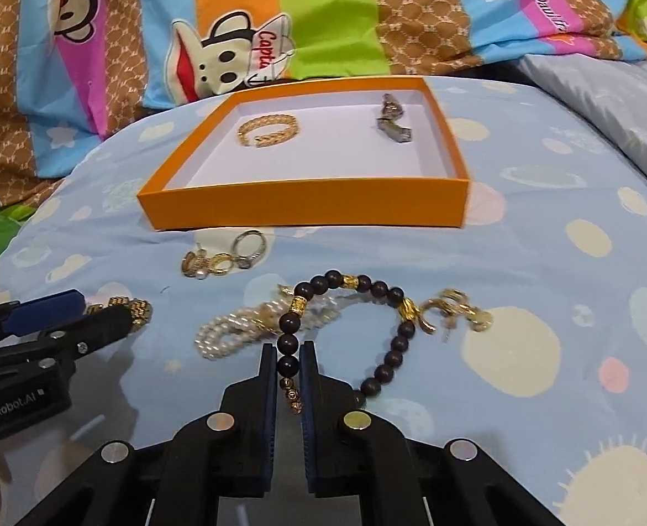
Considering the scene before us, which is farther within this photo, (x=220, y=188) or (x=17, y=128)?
(x=17, y=128)

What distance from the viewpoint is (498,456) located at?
10.1 centimetres

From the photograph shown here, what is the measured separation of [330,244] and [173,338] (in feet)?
0.323

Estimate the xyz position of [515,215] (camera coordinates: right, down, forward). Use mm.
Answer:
(120, -29, 188)

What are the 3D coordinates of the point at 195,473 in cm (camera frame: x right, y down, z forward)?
(-2.3, 4.0, 5.2)

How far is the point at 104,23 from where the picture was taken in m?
0.445

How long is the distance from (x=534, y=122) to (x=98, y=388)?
0.417m

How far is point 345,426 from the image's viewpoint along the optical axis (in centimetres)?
7.0

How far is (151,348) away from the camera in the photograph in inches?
6.15

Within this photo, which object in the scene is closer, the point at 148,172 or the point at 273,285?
the point at 273,285

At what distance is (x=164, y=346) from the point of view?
6.15 inches

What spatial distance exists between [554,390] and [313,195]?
0.155 m

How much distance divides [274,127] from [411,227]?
0.194 meters

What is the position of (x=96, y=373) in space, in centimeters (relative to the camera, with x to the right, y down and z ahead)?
(-12.1, 5.9, 14.8)

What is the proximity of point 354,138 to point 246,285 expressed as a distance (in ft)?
0.558

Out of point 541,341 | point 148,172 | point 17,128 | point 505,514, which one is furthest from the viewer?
point 17,128

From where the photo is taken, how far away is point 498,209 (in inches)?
7.64

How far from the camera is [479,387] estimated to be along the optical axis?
0.401 ft

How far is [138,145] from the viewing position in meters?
0.359

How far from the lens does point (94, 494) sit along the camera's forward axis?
1.65 inches

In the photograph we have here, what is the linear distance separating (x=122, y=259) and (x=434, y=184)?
20.6 centimetres

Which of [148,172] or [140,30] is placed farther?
[140,30]

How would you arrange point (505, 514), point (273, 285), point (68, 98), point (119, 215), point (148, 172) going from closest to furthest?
point (505, 514) < point (273, 285) < point (119, 215) < point (148, 172) < point (68, 98)
